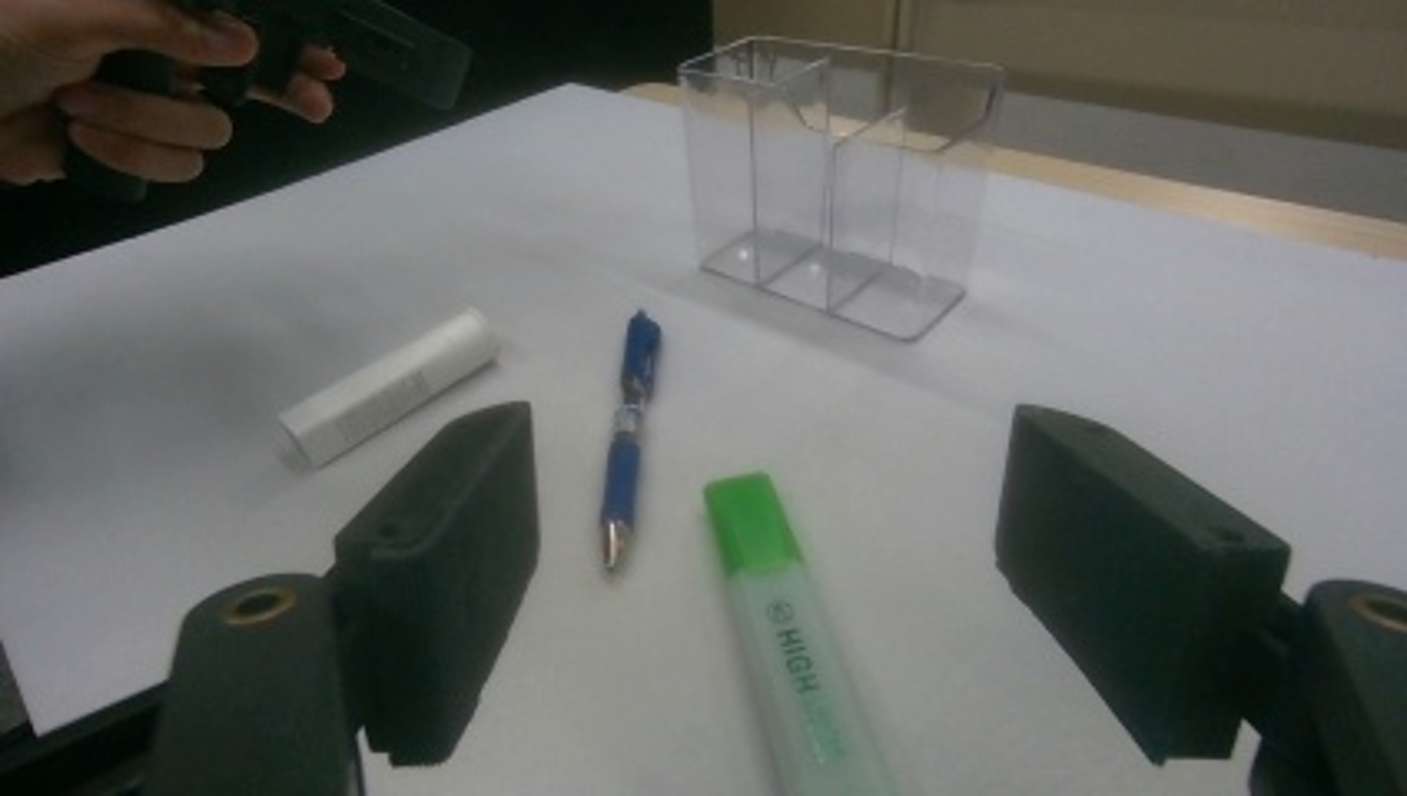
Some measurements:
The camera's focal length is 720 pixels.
The organiser located at [857, 197]: how wide in cm? No need to be exact. Number only.
Answer:
13
